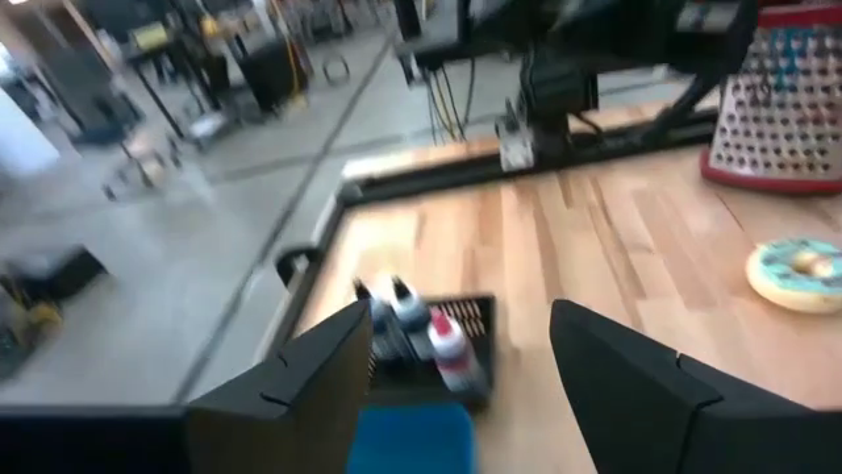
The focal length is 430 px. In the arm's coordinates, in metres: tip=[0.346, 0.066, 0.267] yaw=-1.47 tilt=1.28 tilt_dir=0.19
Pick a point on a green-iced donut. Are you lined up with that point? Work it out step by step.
Green-iced donut: pixel (796, 270)
Spot straight below the gripper: below the picture
Offset right in the picture: about 0.268 m
Offset up in the picture: about 0.219 m
Picture right, in the arm's axes = (cos(yaw), sin(yaw)) = (cos(-1.47), sin(-1.47)) = (0.101, -0.995)
Picture up, in the arm's axes = (-sin(yaw), cos(yaw)) = (0.995, 0.101)
Move = offset right * picture right + offset up * picture up = 0.268 * (0.101, -0.995) + 0.219 * (0.995, 0.101) = (0.245, -0.245) m
Goal = tip + move = (0.346, 0.066) + (0.245, -0.245) = (0.591, -0.179) m
Length of the move = sqrt(0.245^2 + (-0.245)^2) = 0.346 m
Lined up (within 0.02 m)? 0.346 >= 0.02, so no
